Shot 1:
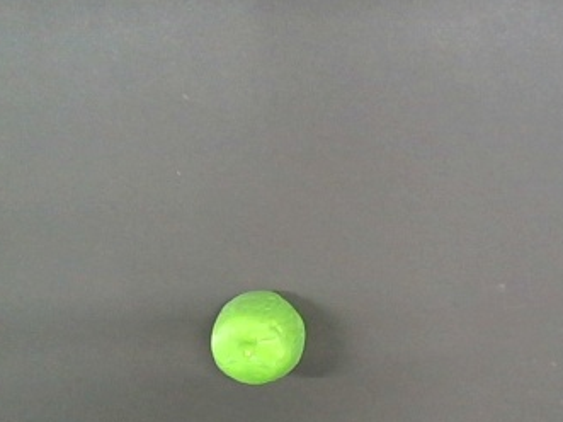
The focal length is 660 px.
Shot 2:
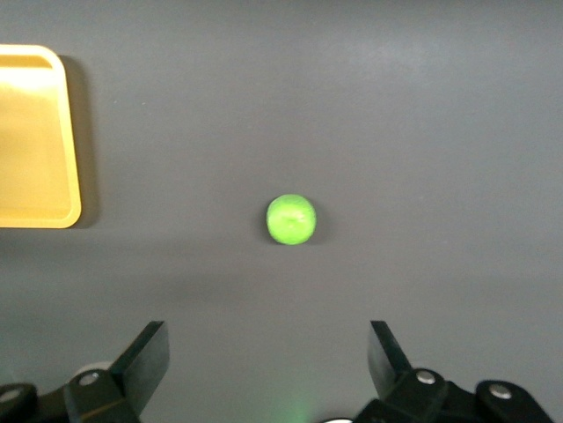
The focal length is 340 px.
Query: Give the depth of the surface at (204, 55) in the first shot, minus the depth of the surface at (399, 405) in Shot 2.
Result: 47.8 centimetres
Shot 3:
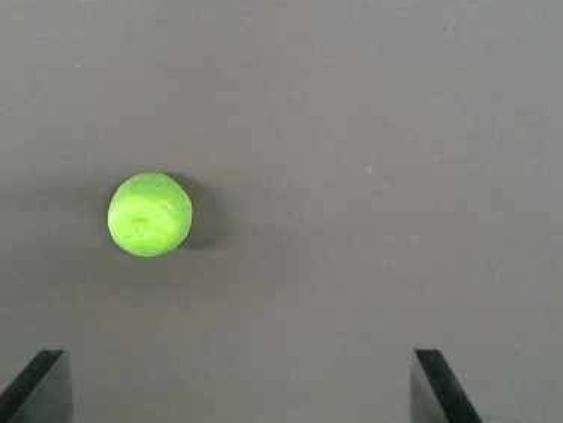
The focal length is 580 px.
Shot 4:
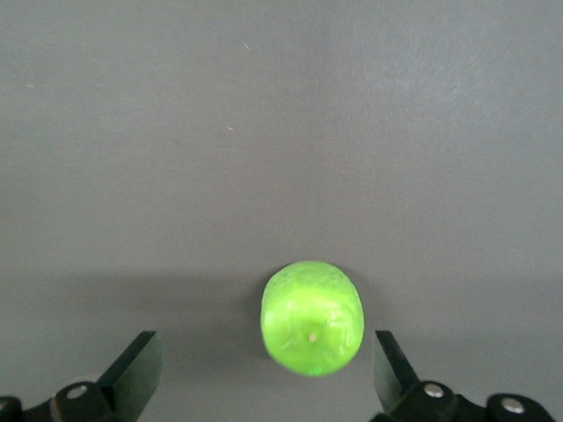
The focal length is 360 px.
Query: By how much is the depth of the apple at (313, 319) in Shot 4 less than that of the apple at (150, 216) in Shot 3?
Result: 28.6 centimetres
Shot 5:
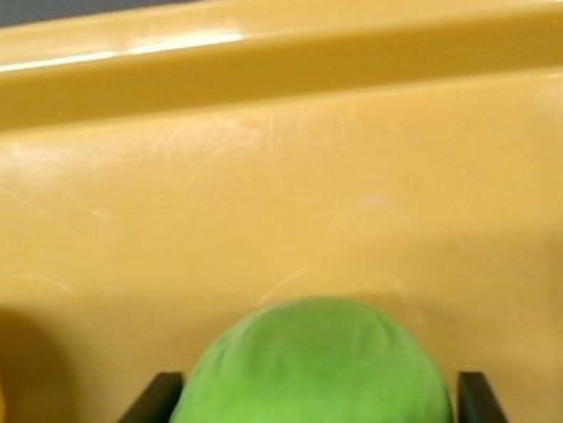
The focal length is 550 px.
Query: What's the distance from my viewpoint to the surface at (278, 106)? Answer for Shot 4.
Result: 28.3 centimetres
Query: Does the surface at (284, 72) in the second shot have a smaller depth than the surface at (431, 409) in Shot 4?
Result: No
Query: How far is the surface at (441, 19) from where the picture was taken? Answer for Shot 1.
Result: 52.9 centimetres
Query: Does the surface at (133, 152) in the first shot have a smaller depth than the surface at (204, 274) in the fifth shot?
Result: No
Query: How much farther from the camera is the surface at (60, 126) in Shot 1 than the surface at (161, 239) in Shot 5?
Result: 41.4 centimetres
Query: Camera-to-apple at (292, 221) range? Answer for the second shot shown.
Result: 48.2 centimetres
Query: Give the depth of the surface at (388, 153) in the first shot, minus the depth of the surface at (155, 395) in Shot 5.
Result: 40.4 centimetres
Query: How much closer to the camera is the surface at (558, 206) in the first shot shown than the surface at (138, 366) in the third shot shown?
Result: 10.5 centimetres
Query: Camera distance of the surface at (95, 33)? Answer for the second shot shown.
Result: 49.7 centimetres
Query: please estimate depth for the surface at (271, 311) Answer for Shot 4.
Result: 23.7 centimetres
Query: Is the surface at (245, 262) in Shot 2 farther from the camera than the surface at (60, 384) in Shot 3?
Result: Yes
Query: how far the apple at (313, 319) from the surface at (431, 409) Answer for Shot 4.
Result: 13.0 centimetres
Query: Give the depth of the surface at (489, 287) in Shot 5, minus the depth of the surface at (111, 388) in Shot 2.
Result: 6.4 centimetres
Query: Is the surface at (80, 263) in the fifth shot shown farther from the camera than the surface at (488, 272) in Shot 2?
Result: No
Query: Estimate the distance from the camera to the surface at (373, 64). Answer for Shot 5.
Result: 16.3 centimetres
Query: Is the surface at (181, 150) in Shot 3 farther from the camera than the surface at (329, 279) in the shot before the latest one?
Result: Yes
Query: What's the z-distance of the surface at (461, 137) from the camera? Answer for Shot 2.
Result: 52.2 centimetres
